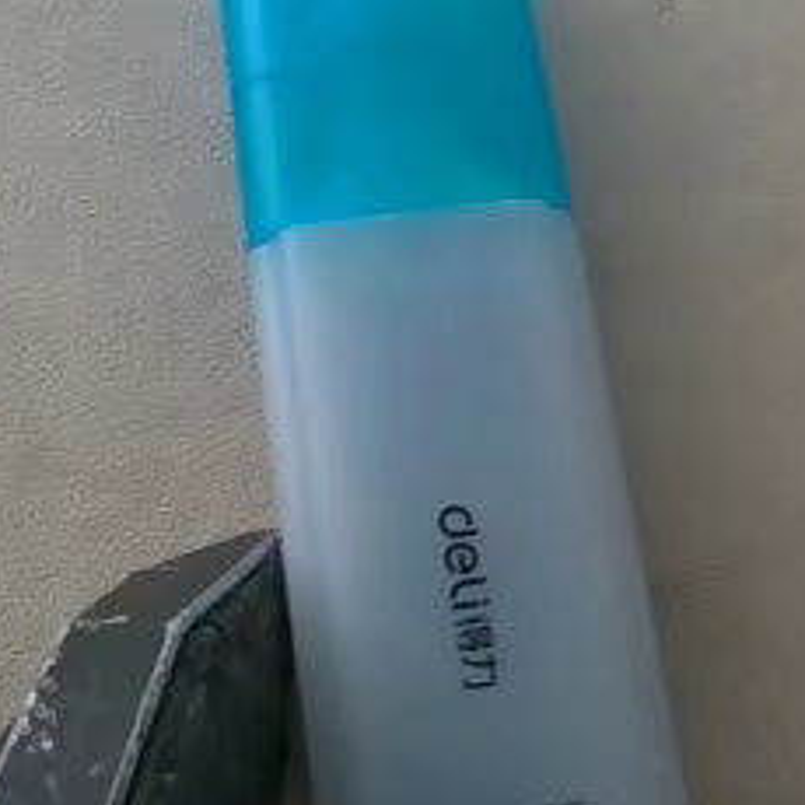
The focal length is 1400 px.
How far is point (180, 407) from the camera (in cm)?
11.0
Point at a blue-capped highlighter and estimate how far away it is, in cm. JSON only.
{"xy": [442, 610], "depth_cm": 9.1}
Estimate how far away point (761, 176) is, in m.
0.122
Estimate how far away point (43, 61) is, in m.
0.118
